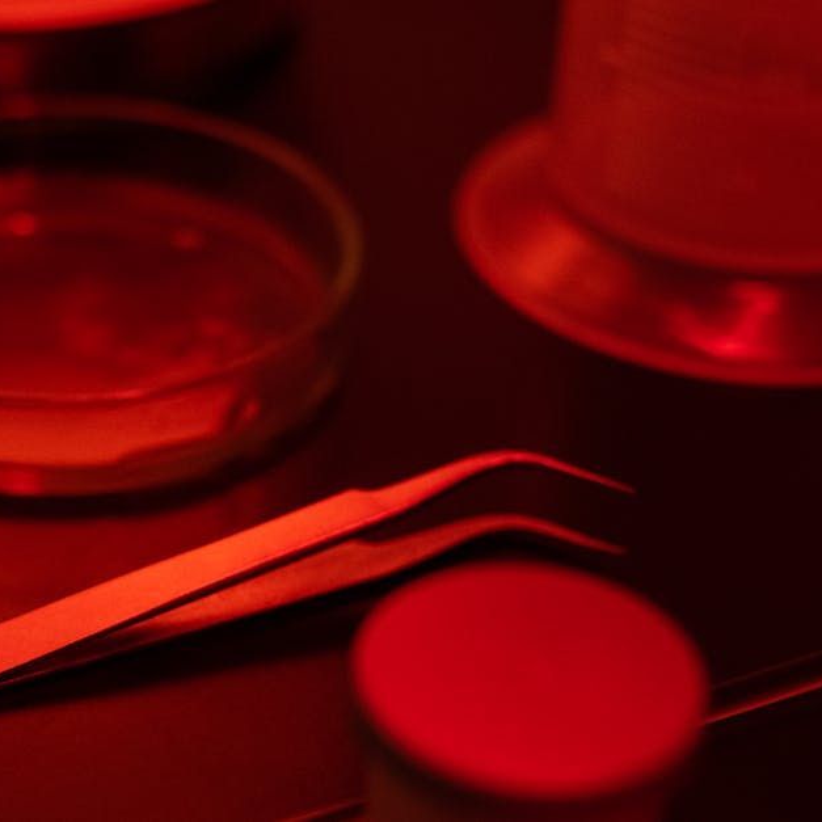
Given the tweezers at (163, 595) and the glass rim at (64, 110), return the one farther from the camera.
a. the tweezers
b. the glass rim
b
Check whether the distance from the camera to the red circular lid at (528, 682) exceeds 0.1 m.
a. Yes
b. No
a
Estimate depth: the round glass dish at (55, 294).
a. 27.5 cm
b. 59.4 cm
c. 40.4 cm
c
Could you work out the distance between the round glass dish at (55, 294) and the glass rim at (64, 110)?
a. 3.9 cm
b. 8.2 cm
a
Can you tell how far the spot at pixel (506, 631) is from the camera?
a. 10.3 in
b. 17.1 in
a
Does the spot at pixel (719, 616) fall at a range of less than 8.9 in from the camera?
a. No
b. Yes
a
